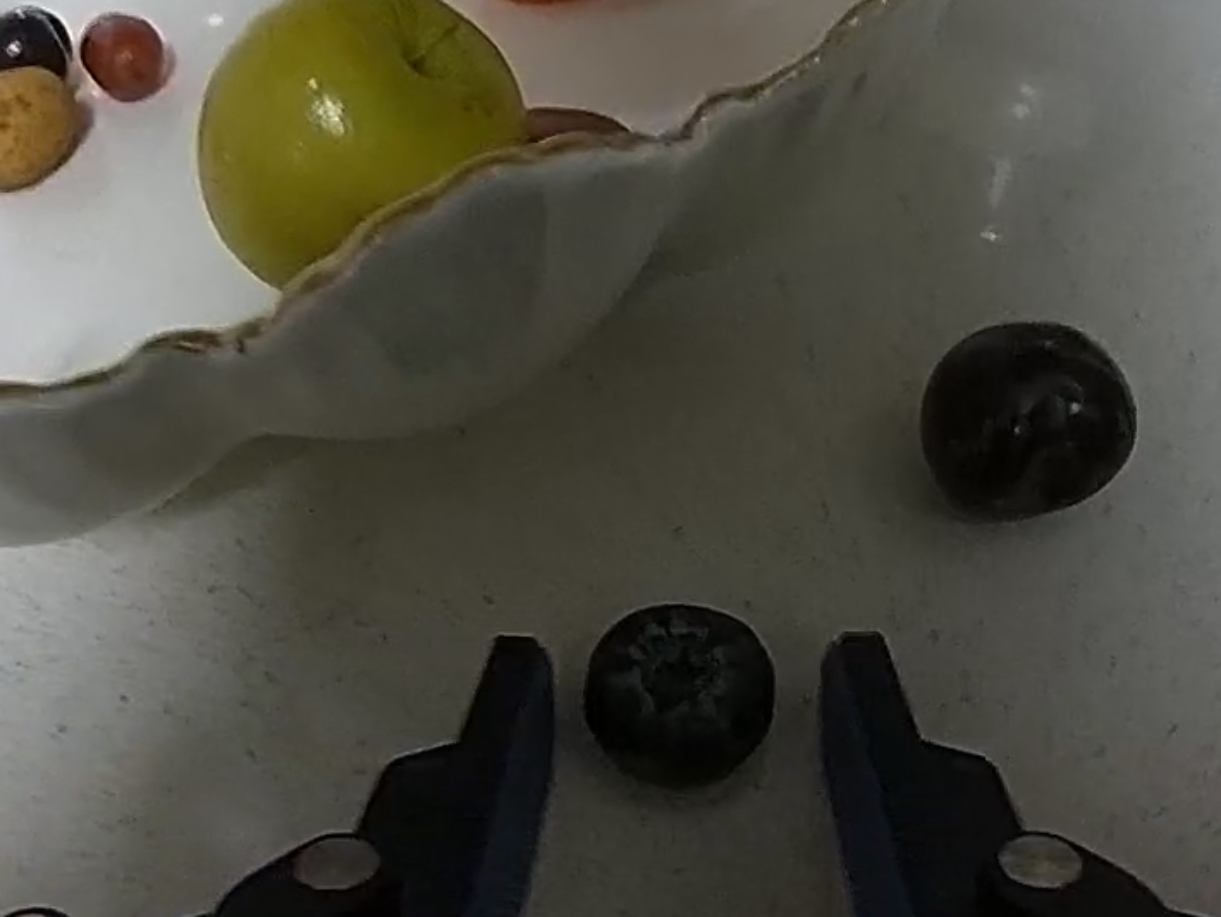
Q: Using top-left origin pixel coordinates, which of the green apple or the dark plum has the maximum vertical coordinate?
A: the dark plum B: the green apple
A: A
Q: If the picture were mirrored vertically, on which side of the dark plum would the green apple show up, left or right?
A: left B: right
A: A
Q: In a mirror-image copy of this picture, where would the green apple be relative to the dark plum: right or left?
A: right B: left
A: A
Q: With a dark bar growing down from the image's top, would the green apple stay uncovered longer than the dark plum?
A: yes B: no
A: B
